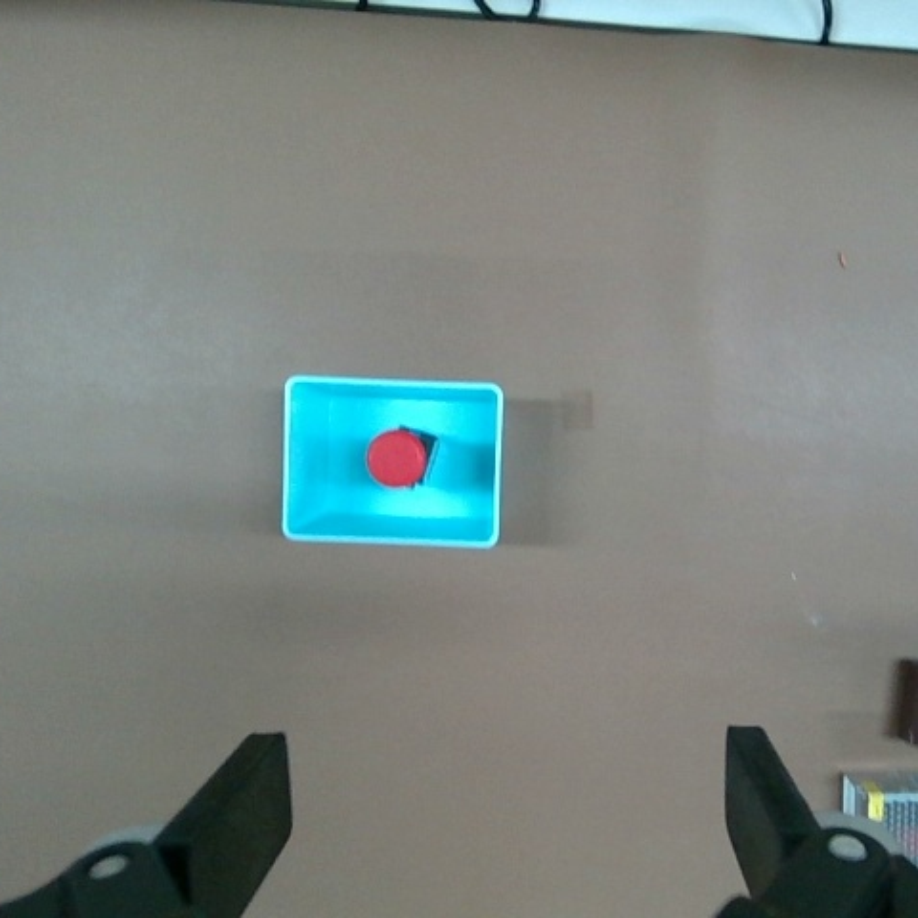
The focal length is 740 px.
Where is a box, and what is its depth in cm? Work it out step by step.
Location: (312, 461)
Opposite edges: (284, 457), (502, 466)
Apparent size = sqrt((502 - 284)**2 + (466 - 457)**2) = 218 px
Real size ~ 15.5 cm
Depth = focal length * real size / apparent size = 740 * 15.5 / 218 = 52.6 cm
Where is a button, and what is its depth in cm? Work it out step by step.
Location: (396, 461)
Opposite edges: (368, 458), (427, 458)
Apparent size = 427 - 368 = 59 px
Real size ~ 3.8 cm
Depth = focal length * real size / apparent size = 740 * 3.8 / 59 = 47.7 cm
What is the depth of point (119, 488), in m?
0.556
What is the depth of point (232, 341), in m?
0.552
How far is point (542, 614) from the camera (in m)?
0.569
